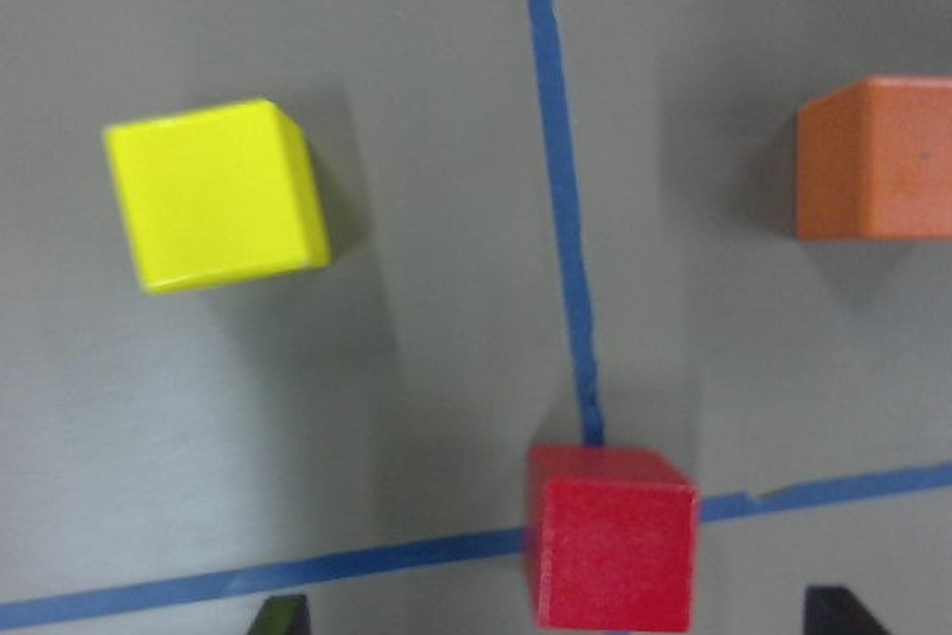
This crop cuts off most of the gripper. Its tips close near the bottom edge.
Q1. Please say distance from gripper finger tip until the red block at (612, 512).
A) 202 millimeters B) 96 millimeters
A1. B

